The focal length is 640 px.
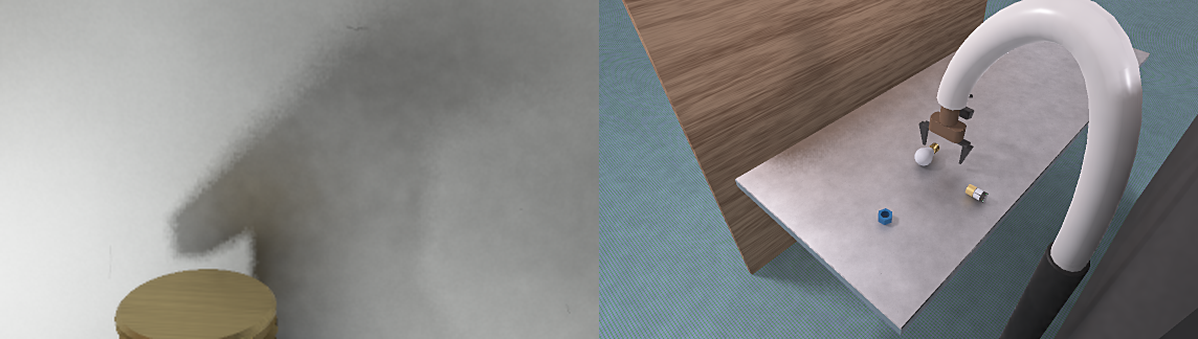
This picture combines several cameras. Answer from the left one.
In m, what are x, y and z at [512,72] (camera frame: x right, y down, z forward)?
(0.037, -0.017, 0.109)

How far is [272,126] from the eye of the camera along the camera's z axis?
11.8 centimetres

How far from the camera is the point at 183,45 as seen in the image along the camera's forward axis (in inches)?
4.54

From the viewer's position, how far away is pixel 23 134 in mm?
124

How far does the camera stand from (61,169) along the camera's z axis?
0.411ft

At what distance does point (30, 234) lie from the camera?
130mm

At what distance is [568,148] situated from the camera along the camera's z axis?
112 mm

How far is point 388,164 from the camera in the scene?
0.383 feet

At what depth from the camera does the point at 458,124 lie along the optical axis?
0.113m

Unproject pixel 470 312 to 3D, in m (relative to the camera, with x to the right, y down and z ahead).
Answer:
(0.034, 0.029, 0.124)

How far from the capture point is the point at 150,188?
12.4 cm
